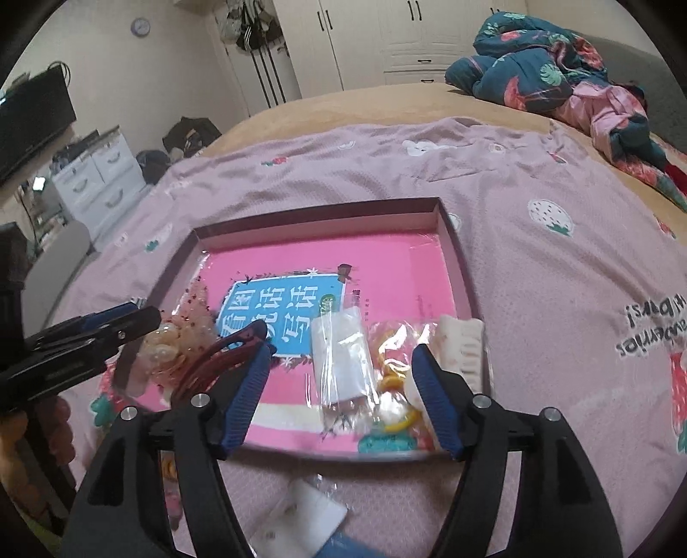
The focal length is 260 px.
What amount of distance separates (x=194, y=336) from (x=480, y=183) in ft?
1.19

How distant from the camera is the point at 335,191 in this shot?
0.33m

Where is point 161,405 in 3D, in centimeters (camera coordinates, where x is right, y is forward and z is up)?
(-16.5, 18.2, -11.4)

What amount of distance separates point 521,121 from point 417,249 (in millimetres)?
701

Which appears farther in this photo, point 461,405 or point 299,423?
point 299,423

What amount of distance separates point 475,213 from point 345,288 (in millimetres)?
166

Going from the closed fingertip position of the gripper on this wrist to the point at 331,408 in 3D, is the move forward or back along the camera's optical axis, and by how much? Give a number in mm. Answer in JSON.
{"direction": "forward", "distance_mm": 26}

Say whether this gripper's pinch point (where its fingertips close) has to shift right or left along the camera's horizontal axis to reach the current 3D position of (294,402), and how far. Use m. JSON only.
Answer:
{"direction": "left", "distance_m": 0.034}

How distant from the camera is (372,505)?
4.52 inches

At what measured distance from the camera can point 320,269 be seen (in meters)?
0.26

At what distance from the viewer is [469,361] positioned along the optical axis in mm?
125

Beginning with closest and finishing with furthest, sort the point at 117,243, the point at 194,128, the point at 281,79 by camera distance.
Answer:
the point at 117,243
the point at 194,128
the point at 281,79

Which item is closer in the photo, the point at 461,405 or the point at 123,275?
the point at 461,405

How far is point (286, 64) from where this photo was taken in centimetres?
215.0

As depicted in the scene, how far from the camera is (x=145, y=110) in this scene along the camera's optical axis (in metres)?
1.33

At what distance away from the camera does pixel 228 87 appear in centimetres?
234.4

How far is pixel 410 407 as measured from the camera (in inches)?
5.77

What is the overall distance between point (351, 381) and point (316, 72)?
264.2cm

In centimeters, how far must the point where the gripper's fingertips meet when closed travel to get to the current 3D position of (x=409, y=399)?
5.5

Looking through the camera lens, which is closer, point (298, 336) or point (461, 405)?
point (461, 405)

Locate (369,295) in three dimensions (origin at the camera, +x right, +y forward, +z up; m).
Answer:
(0.024, 0.225, -0.011)

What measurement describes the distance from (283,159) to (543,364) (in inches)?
20.72

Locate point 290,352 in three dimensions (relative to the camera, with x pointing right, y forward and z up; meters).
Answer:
(-0.040, 0.204, -0.056)

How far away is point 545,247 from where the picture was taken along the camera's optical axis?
203 mm

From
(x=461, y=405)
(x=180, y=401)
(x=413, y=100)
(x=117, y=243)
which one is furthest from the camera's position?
(x=413, y=100)

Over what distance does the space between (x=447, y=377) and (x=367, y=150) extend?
1.366 ft

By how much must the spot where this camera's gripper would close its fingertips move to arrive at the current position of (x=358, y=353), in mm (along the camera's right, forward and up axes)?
(11, 40, -11)
